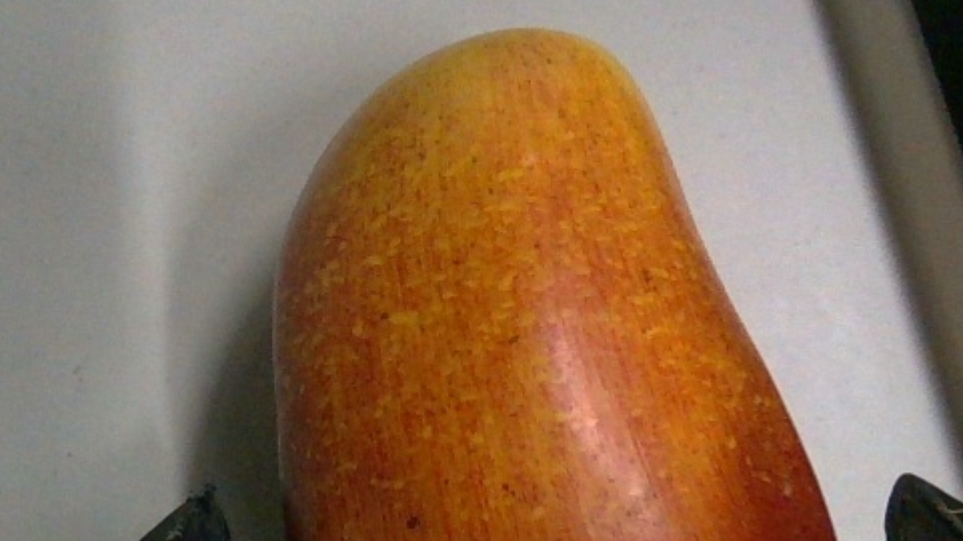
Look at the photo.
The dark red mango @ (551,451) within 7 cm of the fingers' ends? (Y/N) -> Y.
